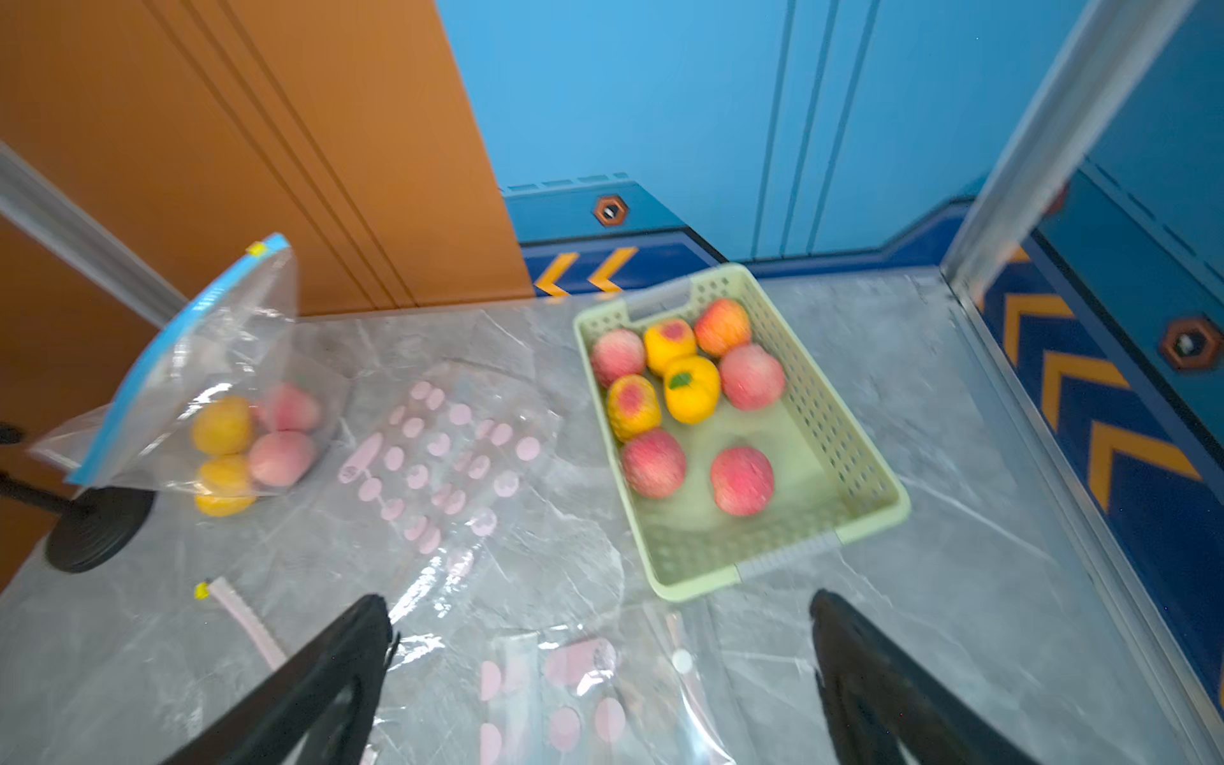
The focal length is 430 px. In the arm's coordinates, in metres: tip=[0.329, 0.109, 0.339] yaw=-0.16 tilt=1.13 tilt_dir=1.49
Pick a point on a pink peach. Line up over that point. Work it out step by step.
Pink peach: pixel (741, 471)
Spot straight below the gripper: (667, 699)
Error right in the image ≈ 0.082 m
Error up in the image ≈ 0.155 m
Image right, in the arm's axes = (cos(yaw), sin(yaw)) = (cos(-0.16), sin(-0.16)) = (0.987, -0.159)
Image up, in the arm's axes = (-sin(yaw), cos(yaw)) = (0.159, 0.987)
Move = error right × image right + error up × image up = 0.082 × (0.987, -0.159) + 0.155 × (0.159, 0.987) = (0.106, 0.140) m
New position = tip + move = (0.329, 0.109) + (0.106, 0.140) = (0.435, 0.249) m
Distance to move = √(0.106² + 0.140²) = 0.176 m
Lined up before the move (within 0.02 m)? 0.176 ≥ 0.02, so no
